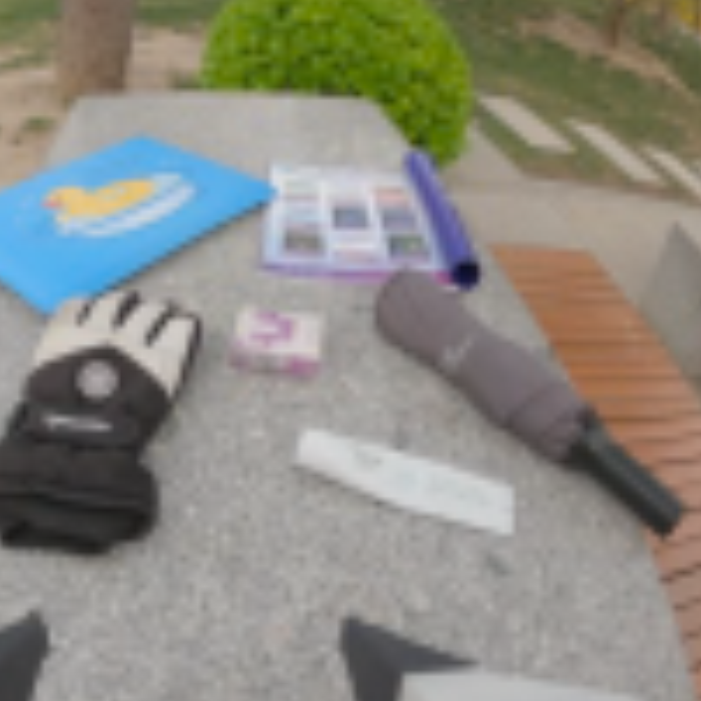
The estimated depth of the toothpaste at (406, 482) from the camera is 43.1cm.
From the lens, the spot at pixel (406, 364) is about 54.6cm away.
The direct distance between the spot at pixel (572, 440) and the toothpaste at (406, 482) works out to 14.2cm.
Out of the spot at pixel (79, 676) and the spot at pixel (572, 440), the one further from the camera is the spot at pixel (572, 440).
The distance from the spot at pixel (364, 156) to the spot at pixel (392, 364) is 48.3cm.
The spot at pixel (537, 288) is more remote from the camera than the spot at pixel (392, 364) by 83.8cm.
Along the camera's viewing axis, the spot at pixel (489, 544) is 41.0cm out.
